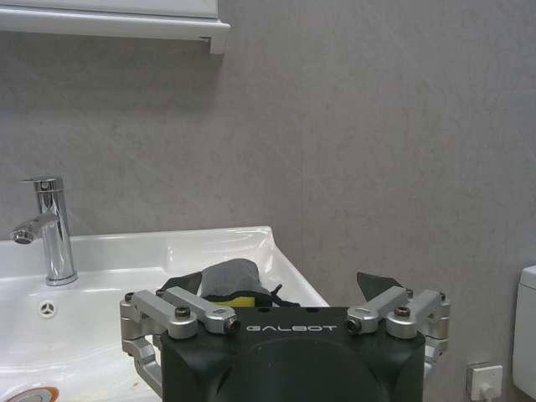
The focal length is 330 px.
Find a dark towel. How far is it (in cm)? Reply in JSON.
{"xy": [225, 275], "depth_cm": 48.5}
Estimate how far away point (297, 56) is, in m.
0.702
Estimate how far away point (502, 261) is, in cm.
86.4
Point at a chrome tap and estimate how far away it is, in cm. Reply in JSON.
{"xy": [50, 231], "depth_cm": 56.6}
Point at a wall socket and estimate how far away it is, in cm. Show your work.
Location: (487, 378)
Endpoints: (466, 382), (502, 382)
Span in pixels = 502 - 466 = 36 px
Real span: about 9.1 cm
Depth = focal length * real span / span in pixels = 330 * 9.1 / 36 = 83.4 cm
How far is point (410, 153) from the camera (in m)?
0.780
